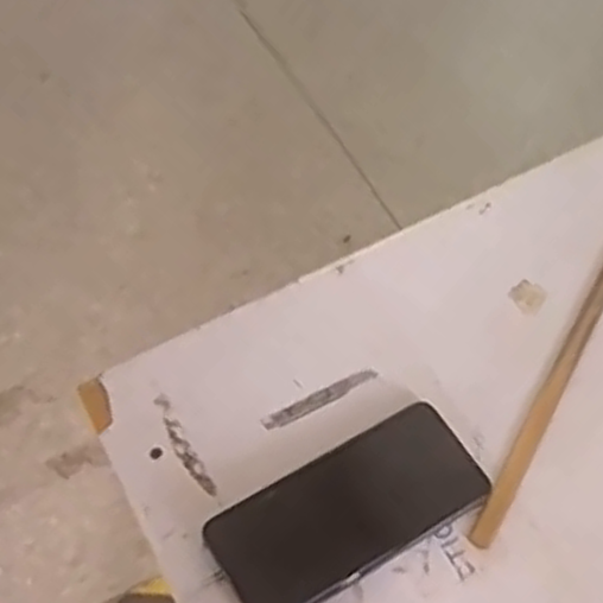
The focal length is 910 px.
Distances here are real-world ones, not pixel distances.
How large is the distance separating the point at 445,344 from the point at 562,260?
0.110 metres

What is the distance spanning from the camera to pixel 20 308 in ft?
5.115

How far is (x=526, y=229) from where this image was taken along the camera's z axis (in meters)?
0.661

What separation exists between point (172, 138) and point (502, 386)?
135.2cm

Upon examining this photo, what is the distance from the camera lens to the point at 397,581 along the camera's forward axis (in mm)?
529

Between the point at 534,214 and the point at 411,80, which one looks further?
the point at 411,80

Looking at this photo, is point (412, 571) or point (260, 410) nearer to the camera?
point (412, 571)

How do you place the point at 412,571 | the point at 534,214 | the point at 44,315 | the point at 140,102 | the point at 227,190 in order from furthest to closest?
the point at 140,102 > the point at 227,190 > the point at 44,315 > the point at 534,214 > the point at 412,571

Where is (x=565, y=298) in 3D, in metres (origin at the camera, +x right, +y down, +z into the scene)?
(0.184, -0.002, 0.626)

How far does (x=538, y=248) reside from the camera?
0.652m

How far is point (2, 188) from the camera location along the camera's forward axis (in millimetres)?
1860

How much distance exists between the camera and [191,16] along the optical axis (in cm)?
198.7

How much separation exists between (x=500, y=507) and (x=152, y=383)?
0.242 meters

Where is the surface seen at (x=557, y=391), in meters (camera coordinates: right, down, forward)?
(0.168, 0.059, 0.586)

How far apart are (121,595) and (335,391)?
2.888 feet

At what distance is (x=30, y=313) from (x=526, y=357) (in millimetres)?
1109

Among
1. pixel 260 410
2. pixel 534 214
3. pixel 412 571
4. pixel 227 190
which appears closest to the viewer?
pixel 412 571

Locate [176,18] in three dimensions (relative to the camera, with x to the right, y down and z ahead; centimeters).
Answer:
(-25.1, -57.3, 199.2)

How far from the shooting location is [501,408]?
0.584 metres

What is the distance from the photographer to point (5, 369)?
1521 mm

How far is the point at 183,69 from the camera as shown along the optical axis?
1951 mm

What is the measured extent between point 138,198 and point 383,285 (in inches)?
47.25
